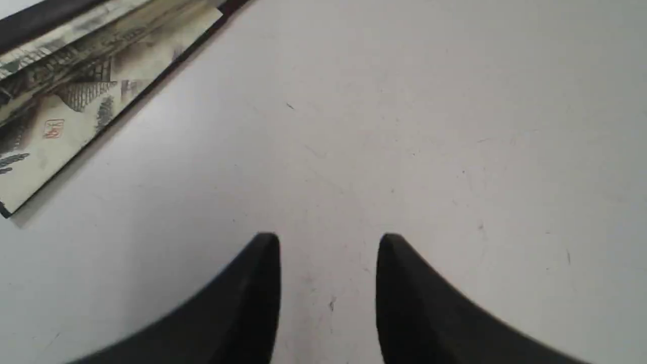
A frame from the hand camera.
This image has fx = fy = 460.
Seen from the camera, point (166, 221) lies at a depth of 11.6 inches.
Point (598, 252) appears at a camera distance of 10.4 inches.
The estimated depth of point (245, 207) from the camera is 11.5 inches.
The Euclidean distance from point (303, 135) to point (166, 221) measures 4.1 inches.
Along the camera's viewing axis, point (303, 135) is 11.8 inches out.
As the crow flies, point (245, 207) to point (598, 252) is 8.3 inches.
